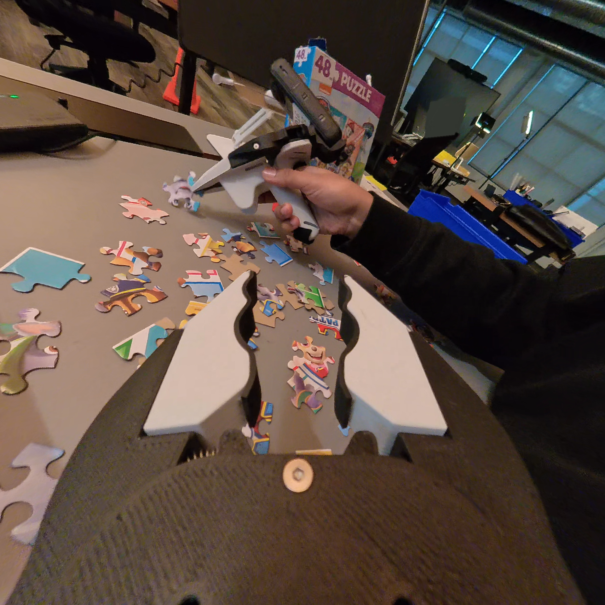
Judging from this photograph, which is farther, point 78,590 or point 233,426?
point 233,426

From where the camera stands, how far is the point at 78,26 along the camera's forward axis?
1277 millimetres

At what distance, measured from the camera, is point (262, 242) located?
36.6 cm

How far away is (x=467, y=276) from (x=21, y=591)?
374 mm

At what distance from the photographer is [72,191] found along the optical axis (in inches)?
10.50

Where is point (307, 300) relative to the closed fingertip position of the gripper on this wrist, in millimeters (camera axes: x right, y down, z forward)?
(7, 11, 173)

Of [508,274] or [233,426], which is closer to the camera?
[233,426]

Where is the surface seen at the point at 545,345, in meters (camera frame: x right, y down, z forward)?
(0.294, 0.052, 0.307)

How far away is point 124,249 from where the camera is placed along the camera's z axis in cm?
25.0

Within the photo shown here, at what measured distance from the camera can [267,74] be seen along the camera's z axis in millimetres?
356

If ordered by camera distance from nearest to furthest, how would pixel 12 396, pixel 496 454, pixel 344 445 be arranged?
pixel 496 454 → pixel 12 396 → pixel 344 445

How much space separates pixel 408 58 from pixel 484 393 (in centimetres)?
64.4

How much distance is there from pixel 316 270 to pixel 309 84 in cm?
24.6

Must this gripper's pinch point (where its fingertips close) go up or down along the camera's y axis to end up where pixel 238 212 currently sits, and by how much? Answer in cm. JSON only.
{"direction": "up", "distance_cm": 12.3}

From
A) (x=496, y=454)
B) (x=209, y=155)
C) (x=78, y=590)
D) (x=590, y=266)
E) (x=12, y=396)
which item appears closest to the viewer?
(x=78, y=590)

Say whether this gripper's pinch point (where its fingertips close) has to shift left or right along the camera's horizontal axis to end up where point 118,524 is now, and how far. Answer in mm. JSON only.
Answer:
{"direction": "left", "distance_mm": 32}

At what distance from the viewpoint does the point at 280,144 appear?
0.927ft

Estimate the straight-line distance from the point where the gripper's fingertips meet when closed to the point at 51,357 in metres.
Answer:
0.17

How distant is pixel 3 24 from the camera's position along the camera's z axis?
185.7 cm

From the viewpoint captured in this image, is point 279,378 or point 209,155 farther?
point 209,155

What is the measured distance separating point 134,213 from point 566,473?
1.581 feet

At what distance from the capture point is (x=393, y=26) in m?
0.45

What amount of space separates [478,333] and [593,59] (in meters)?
6.53

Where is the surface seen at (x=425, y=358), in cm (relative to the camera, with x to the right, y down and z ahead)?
(4.0, 1.8, 8.2)

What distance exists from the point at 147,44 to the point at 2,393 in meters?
2.20

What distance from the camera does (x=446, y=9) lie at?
4.91 metres

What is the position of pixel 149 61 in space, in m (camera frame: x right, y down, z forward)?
(-0.923, -1.458, 1.535)
